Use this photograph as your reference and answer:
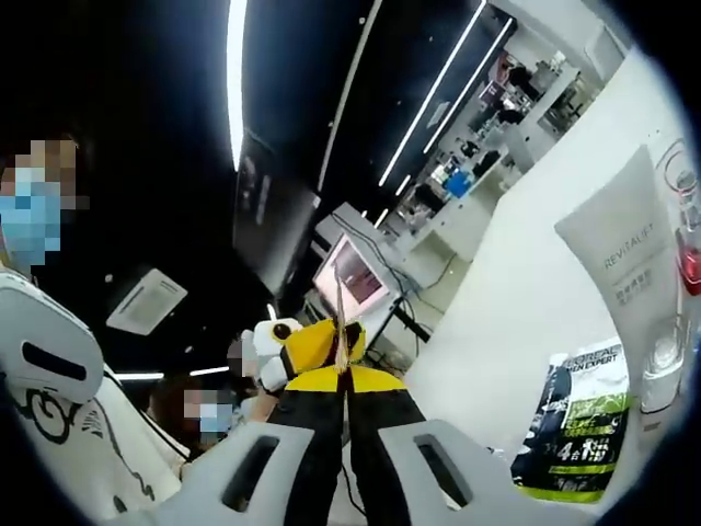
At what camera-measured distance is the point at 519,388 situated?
192 millimetres

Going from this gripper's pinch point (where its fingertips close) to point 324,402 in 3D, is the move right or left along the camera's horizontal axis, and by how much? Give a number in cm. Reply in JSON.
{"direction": "left", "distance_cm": 1.9}

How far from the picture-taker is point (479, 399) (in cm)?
24.2

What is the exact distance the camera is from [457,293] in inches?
24.69

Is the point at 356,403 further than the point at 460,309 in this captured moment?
No

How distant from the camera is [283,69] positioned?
167.8 cm

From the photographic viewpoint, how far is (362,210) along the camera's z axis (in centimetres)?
551.7

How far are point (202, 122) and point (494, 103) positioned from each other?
4939 mm

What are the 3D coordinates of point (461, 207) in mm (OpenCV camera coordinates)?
(1302, -641, 2350)

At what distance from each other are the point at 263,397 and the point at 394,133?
513.2 cm

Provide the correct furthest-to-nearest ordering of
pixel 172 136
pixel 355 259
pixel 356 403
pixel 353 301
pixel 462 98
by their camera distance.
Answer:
pixel 462 98 → pixel 172 136 → pixel 353 301 → pixel 355 259 → pixel 356 403

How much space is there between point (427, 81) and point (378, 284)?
4.769 m

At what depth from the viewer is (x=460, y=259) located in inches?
130.20

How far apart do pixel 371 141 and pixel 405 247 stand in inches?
89.36

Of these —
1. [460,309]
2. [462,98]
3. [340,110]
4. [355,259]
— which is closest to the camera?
[460,309]

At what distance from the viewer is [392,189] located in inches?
218.10

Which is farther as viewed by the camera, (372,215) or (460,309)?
(372,215)

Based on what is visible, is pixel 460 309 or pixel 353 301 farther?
pixel 353 301

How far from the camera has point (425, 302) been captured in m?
3.261

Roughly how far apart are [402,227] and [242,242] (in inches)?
186.47

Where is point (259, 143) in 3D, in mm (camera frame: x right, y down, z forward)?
(-245, -339, 554)

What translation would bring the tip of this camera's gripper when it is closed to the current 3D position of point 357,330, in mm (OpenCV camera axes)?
(-3, -6, 40)

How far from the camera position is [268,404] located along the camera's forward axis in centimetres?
21.7

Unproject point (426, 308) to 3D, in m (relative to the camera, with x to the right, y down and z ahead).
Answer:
(1.096, 0.608, 3.020)

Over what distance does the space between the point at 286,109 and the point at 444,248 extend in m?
3.163

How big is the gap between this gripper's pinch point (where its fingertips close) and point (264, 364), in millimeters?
149

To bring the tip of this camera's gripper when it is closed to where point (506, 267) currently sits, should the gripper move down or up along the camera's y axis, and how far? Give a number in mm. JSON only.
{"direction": "up", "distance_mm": 46}
